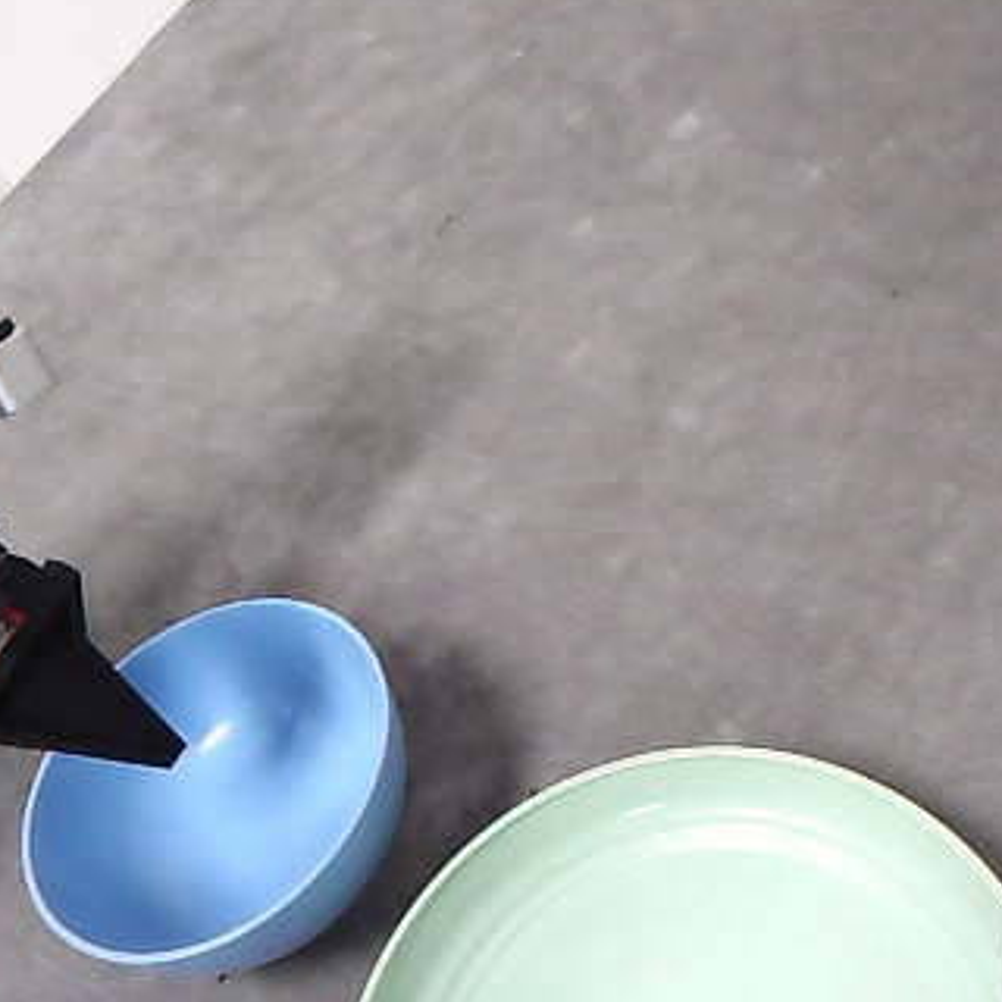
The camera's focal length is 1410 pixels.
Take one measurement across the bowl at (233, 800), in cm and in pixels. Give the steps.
Real size ≈ 13.1 cm
Edge pixels: (97, 956), (357, 631)
Apparent size = √((357 − 97)² + (956 − 631)²) = 416 px
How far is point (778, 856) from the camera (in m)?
0.419
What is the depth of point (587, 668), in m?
0.492
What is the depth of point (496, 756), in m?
0.485
